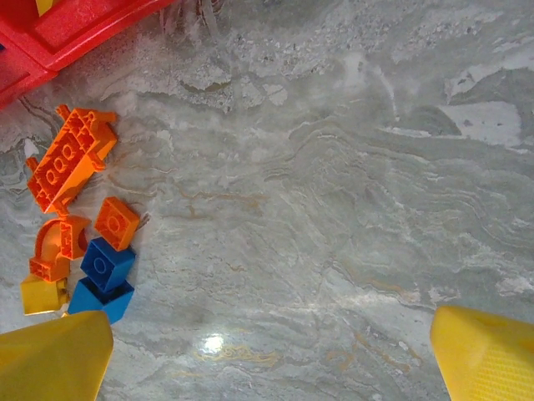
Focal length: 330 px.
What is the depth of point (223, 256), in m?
0.232
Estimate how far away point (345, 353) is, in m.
0.205
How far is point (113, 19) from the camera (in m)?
0.196
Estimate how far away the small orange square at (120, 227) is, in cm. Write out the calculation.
Physical span ≈ 3.5 cm
Edge pixels: (100, 210), (132, 237)
Span in pixels = √((132 − 100)² + (237 − 210)²) = 42 px
Depth = focal length × physical span ÷ span in pixels = 330 × 3.5 ÷ 42 = 27.5 cm
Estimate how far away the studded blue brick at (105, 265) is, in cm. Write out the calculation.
Physical span ≈ 3.6 cm
Edge pixels: (84, 257), (127, 274)
Span in pixels = √((127 − 84)² + (274 − 257)²) = 46 px
Depth = focal length × physical span ÷ span in pixels = 330 × 3.6 ÷ 46 = 25.8 cm
